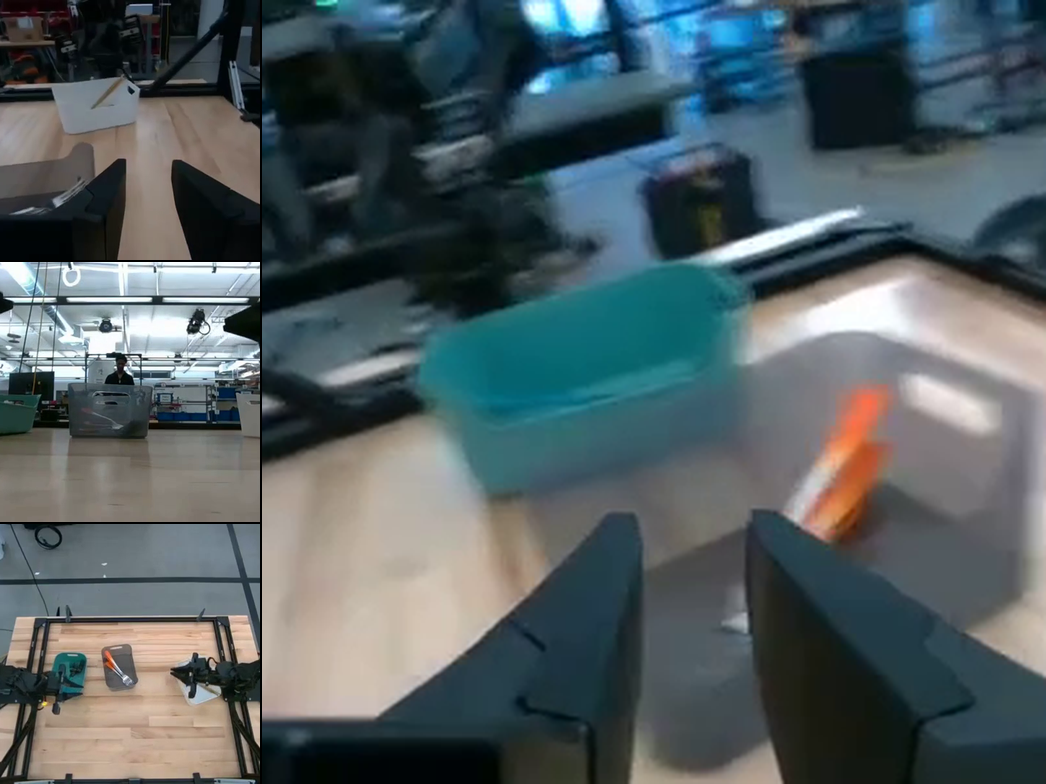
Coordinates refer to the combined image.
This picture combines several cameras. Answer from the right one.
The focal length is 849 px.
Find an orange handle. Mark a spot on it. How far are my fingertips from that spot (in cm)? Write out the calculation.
Where the fingertips would meet: at (705, 541), depth ≈ 10.9 cm
Orange handle: at (850, 476), depth ≈ 40.3 cm
Ahead = object depth - fingertip depth = 40.3 - 10.9 = 29.4 cm
Right of the fingertips ≈ 9.8 cm
Down from the fingertips ≈ 1.9 cm
Total distance = √(ahead² + right² + down²) = √(29.4² + 9.8² + 1.9²) = 31.0 cm
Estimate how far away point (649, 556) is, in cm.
44.2
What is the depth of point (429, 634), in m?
0.428
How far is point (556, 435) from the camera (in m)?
0.500
